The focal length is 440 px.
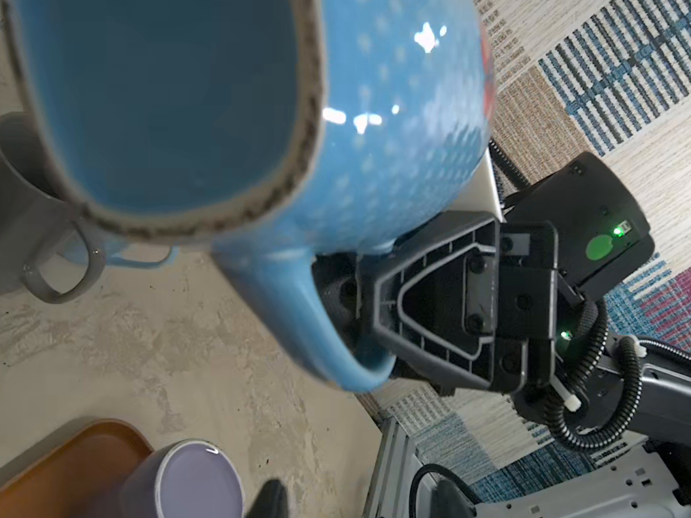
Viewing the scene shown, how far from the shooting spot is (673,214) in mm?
608

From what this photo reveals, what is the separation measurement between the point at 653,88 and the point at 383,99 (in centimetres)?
69.2

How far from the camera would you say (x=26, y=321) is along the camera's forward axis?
37.2 cm

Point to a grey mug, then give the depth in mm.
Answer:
[1,216], 308 mm

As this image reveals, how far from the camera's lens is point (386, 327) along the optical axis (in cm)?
13.3

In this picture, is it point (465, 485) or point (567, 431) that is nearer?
point (567, 431)

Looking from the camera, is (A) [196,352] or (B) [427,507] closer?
(A) [196,352]

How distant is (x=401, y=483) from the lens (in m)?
0.691

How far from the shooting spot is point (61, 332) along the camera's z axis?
0.391 meters

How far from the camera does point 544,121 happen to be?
0.622 metres

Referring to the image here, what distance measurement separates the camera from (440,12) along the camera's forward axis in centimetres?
7.5

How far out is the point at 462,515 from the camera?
0.261 ft

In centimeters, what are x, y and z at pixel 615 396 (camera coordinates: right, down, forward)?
(18.2, 8.7, 28.5)

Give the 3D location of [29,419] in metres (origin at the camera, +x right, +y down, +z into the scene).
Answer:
(-0.227, 0.108, 0.334)

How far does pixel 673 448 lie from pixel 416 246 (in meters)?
0.384

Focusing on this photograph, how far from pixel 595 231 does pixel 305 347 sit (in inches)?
7.63

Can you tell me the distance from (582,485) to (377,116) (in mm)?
466

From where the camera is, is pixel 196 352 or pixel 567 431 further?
pixel 196 352
